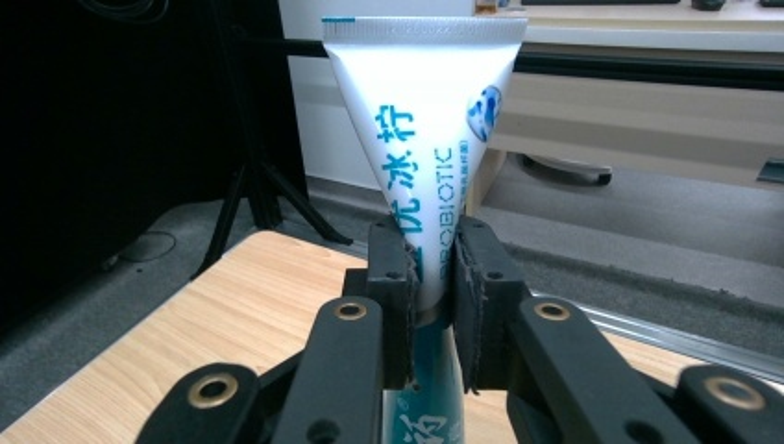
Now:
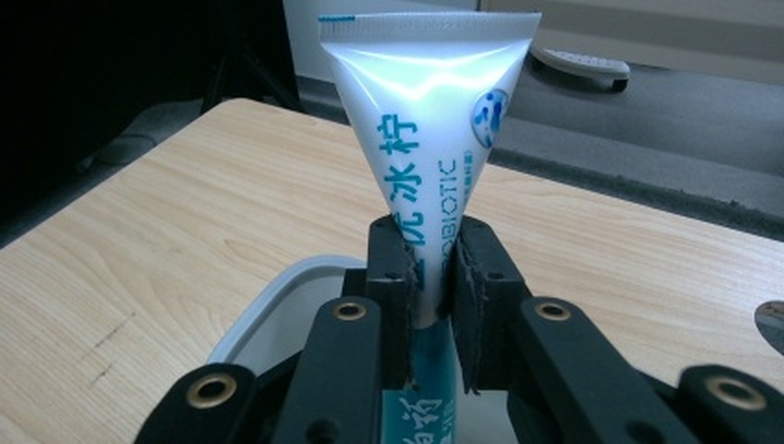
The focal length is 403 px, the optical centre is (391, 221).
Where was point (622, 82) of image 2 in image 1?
[606, 176]
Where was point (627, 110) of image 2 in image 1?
[613, 201]
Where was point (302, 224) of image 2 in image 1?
hidden
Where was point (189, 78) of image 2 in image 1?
[211, 181]
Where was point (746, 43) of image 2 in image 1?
[704, 152]
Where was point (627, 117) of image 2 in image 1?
[614, 208]
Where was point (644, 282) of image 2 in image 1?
hidden
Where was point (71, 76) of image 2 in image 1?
[109, 186]
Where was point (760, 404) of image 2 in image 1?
on the gripper
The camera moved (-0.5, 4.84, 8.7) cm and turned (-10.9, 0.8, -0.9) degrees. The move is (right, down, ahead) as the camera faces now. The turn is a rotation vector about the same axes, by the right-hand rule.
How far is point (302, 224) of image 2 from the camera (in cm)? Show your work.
Match in image 1: hidden, so can't triangulate
Depth ≈ 33.0 cm
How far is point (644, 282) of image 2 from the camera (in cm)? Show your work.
Match in image 1: hidden, so can't triangulate
Depth ≈ 28.2 cm
